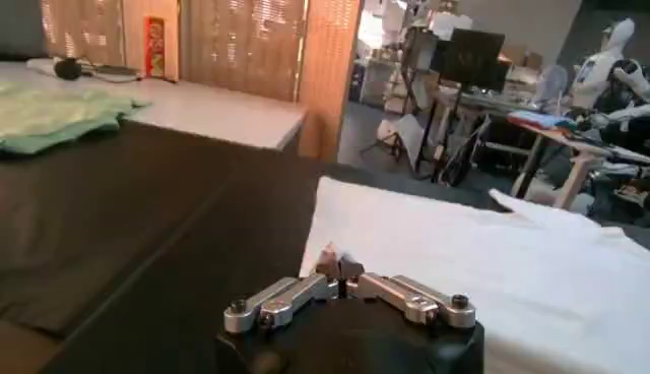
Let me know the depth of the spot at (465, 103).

256.1 cm

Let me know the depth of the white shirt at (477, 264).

44.8 cm

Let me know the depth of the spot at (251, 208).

47.8 cm

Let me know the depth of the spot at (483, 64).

211.3 cm

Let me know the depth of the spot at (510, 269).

45.2 cm

